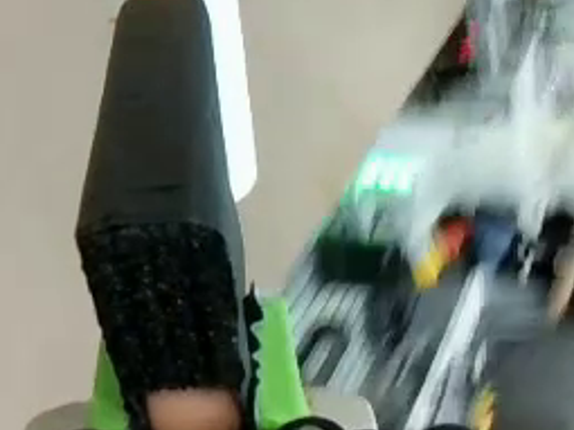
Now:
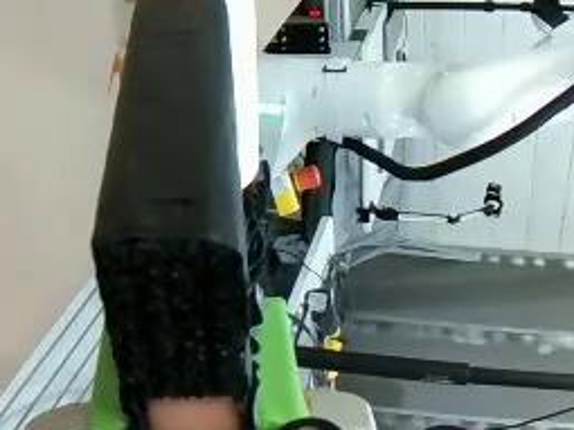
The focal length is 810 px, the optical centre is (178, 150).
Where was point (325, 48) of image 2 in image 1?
[472, 85]
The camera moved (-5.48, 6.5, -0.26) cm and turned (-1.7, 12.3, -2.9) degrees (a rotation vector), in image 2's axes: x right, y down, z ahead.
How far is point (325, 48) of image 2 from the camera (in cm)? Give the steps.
Match in image 1: (472, 85)
Lens distortion: too large to triangulate
Estimated depth ≈ 238.9 cm
